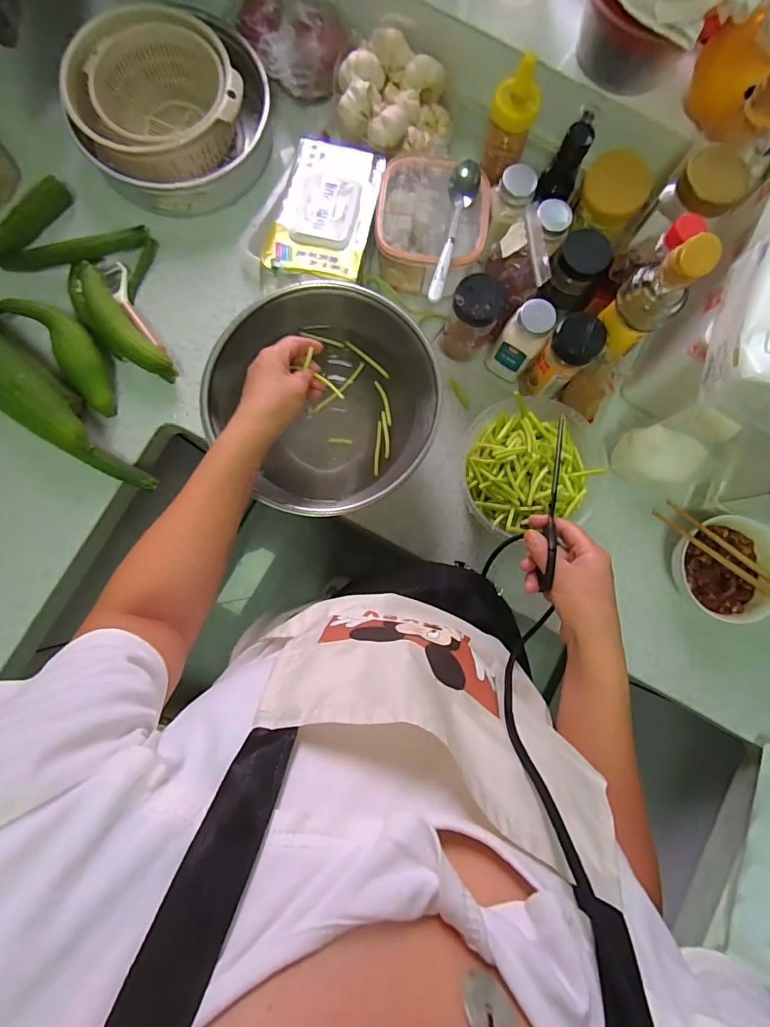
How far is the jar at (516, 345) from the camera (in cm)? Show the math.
Edges: (549, 302), (494, 375)
Physical size ~ 11.4 cm
Size in the image = sqrt((549 - 494)**2 + (375 - 302)**2) = 91 px
Focal length ~ 460 px
Depth = focal length * physical size / size in the image = 460 * 11.4 / 91 = 57.6 cm
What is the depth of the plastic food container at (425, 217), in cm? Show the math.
Edges: (425, 156), (425, 296)
Physical size ~ 18.4 cm
Size in the image = 296 - 156 = 140 px
Depth = focal length * physical size / size in the image = 460 * 18.4 / 140 = 60.5 cm
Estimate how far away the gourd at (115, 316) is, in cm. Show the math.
Edges: (76, 266), (170, 383)
Physical size ~ 19.3 cm
Size in the image = sqrt((170 - 76)**2 + (383 - 266)**2) = 150 px
Depth = focal length * physical size / size in the image = 460 * 19.3 / 150 = 59.2 cm
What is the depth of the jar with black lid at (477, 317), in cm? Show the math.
Edges: (488, 273), (458, 361)
Physical size ~ 11.8 cm
Size in the image = sqrt((488 - 458)**2 + (361 - 273)**2) = 93 px
Depth = focal length * physical size / size in the image = 460 * 11.8 / 93 = 58.4 cm
